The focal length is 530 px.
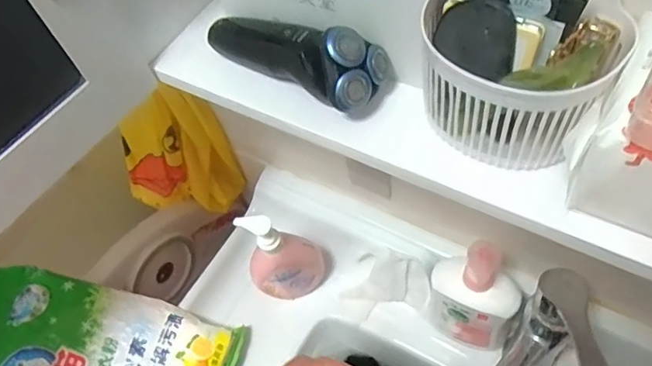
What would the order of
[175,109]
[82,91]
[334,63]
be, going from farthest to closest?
[175,109] → [82,91] → [334,63]

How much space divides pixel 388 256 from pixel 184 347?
266 mm

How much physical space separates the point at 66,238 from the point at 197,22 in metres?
0.596

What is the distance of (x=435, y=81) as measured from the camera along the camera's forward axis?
13.94 inches

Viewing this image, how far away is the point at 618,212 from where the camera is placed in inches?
11.97

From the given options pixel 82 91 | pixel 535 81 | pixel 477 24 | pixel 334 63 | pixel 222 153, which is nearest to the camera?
pixel 535 81

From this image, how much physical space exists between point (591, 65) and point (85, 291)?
1.969 feet

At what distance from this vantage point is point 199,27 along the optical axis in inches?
18.96

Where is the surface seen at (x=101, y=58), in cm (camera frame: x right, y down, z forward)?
(-17.3, -9.6, 41.0)

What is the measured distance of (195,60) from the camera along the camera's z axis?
483 mm

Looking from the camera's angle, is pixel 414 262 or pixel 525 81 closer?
pixel 525 81

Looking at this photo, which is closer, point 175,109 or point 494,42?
point 494,42

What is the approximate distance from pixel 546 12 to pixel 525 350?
0.342 meters

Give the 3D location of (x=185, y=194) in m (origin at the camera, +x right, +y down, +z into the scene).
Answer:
(-0.211, 0.017, 0.800)

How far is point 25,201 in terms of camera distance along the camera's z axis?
411 mm

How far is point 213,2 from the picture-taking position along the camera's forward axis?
1.603 ft

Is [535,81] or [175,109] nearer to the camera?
[535,81]

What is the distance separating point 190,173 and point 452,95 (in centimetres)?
50.1

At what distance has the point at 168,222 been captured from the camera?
0.768m

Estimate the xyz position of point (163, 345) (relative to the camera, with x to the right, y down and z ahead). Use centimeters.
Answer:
(-19.2, 19.2, 62.9)

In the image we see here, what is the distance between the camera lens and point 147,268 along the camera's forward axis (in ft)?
2.479

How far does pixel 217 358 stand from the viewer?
0.636 m

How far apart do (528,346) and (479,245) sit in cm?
11.0
